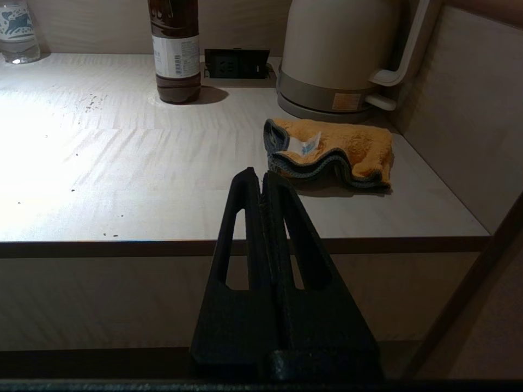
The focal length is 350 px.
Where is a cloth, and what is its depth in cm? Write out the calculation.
Position in the image: (312, 147)
Edge pixels: (265, 147), (392, 159)
Span in the image = √((392 - 265)² + (159 - 147)²) = 128 px
Physical span ≈ 14.0 cm
Depth = focal length · physical span / span in the image = 350 · 14.0 / 128 = 38.3 cm
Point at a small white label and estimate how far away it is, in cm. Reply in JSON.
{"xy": [10, 18], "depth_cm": 60.4}
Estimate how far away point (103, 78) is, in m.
0.602
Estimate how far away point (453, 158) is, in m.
0.368
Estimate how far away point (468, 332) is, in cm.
37.2
